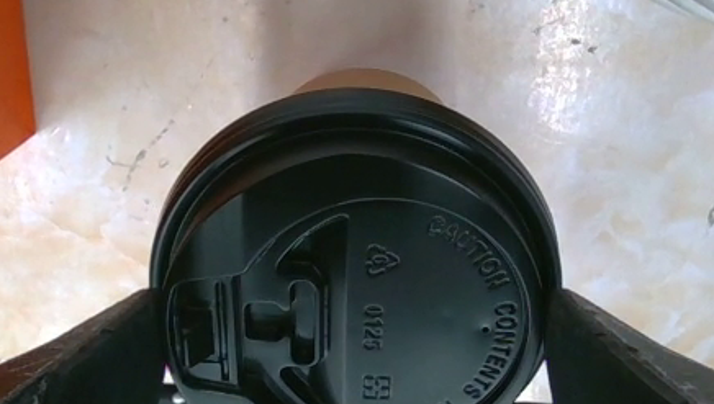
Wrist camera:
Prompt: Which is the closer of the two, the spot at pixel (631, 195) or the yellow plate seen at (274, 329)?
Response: No yellow plate in view, so I can't say.

Prompt: At which pixel can you see a takeout coffee, and how far away, in inches?
Response: (357, 298), 5.3in

Prompt: Does the camera see the spot at pixel (226, 287) from a shorter distance than the spot at pixel (12, 270)? Answer yes or no.
Response: Yes

